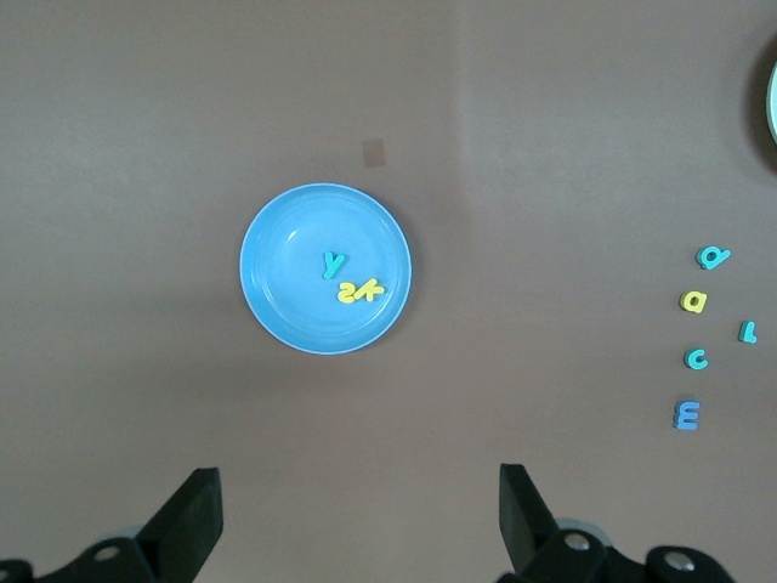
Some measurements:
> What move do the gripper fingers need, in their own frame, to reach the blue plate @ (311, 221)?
8.5 cm left, then 11.6 cm up, then 39.8 cm forward
